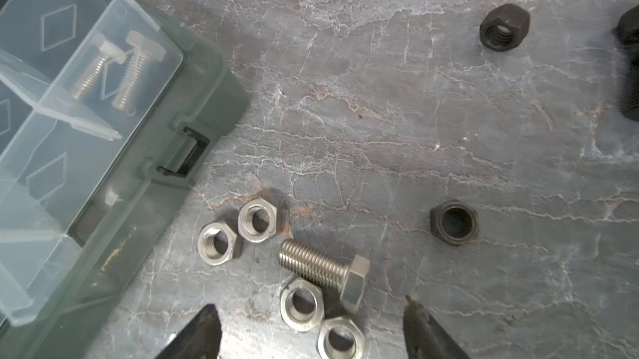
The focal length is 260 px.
If the black nut seen at (x=506, y=23) is handed over to where the silver screw seen at (x=315, y=265) sits, which way does it travel in the image, left or right?
left
Is it accurate to tell a viewer of this photo that the black nut seen at (x=506, y=23) sits on the left side of the silver screw seen at (x=315, y=265)?
no
